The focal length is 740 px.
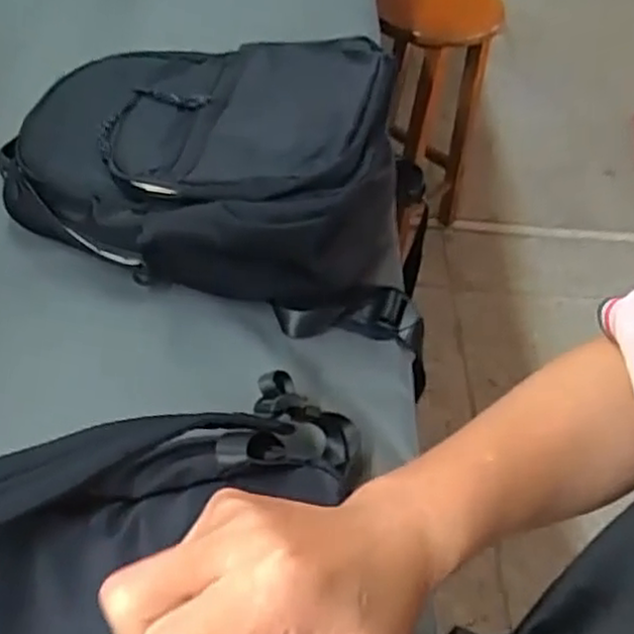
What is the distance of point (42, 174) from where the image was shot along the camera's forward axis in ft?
2.12

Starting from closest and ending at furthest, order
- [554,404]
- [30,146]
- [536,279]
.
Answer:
[554,404] < [30,146] < [536,279]

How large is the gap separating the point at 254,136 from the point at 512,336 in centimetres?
119.6

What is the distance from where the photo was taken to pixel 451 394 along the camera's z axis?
164.6 cm

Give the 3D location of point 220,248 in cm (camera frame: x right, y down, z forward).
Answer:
(-7.8, -5.5, 59.1)

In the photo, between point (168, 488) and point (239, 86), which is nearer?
point (168, 488)

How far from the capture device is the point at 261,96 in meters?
0.69

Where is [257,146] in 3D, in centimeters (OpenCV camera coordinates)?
(-5.1, -14.7, 63.3)

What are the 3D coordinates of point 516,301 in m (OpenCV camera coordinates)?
(0.464, -0.038, 1.791)

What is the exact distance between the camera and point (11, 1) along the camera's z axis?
1378 mm

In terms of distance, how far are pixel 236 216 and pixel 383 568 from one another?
383mm

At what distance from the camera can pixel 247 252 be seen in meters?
0.59

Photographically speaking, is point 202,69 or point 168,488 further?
point 202,69

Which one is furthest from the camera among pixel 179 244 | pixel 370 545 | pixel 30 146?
pixel 30 146

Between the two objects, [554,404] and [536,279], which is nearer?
[554,404]

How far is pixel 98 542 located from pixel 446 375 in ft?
4.23

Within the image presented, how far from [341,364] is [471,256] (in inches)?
51.79

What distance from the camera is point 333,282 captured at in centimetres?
62.8

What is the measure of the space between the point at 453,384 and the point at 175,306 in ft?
3.65

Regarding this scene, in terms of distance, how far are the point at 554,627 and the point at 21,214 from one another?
55.6 centimetres

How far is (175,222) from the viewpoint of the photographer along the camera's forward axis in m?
0.59

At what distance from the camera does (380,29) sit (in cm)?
141.8

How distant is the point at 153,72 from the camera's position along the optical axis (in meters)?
0.77
